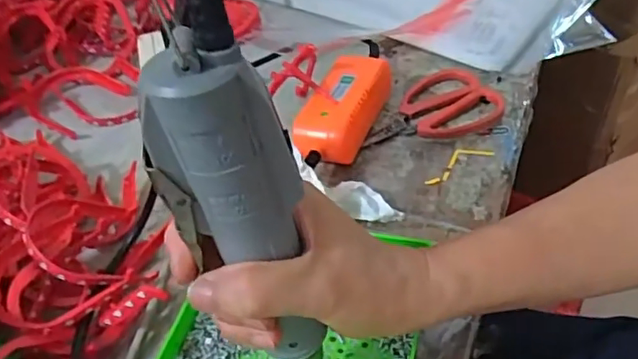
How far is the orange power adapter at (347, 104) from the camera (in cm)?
49.8
